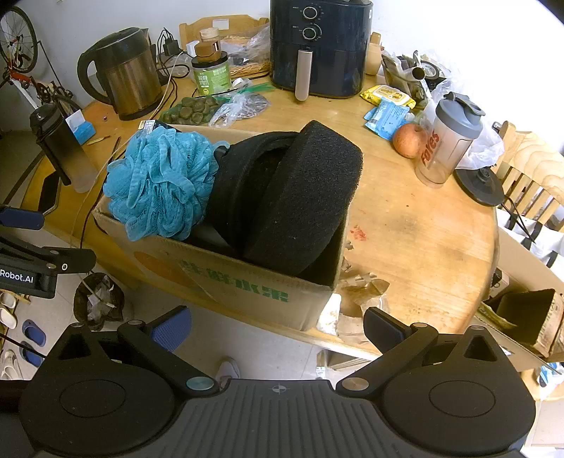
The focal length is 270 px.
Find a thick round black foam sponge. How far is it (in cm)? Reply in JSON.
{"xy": [306, 199], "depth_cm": 16.1}
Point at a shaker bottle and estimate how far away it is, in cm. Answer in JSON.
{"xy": [457, 126], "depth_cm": 32.7}
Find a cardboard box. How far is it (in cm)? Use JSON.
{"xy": [269, 296], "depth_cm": 24.5}
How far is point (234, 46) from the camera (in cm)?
67.7
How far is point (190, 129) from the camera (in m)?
0.307
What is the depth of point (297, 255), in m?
0.180
